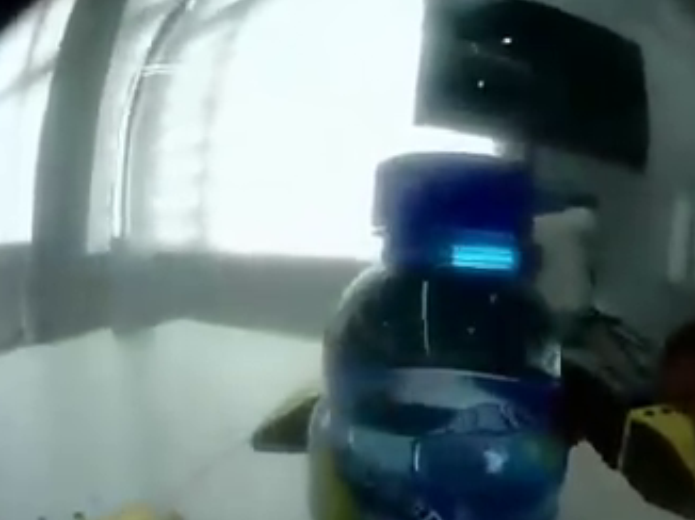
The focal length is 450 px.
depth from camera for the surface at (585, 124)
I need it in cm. 90.4 centimeters
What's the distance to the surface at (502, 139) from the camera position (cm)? 88.4 centimeters
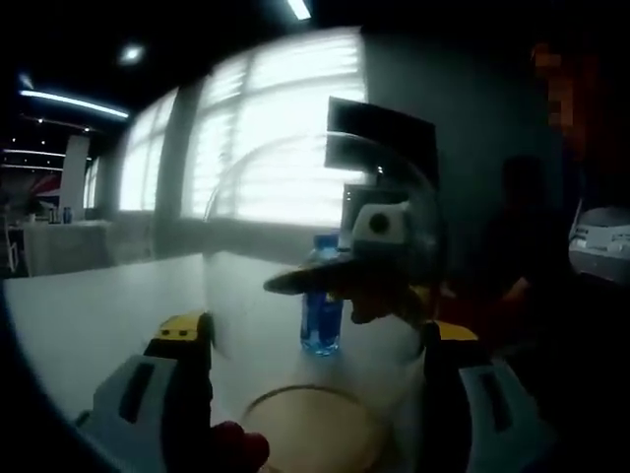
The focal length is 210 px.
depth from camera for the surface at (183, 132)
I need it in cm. 185.0 centimeters
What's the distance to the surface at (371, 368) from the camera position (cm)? 28.1 centimeters
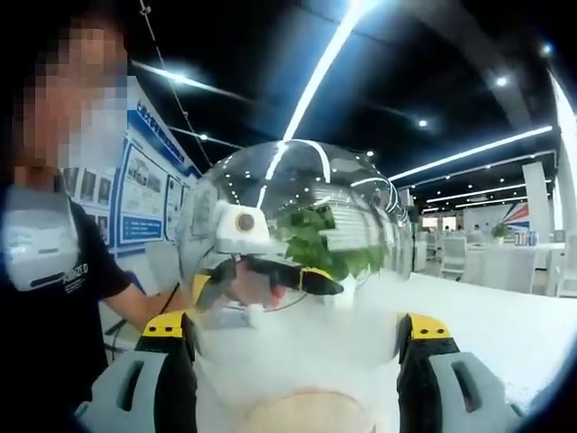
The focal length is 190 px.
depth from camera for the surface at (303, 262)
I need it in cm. 7.1 centimeters
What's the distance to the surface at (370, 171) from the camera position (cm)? 8.6 centimeters
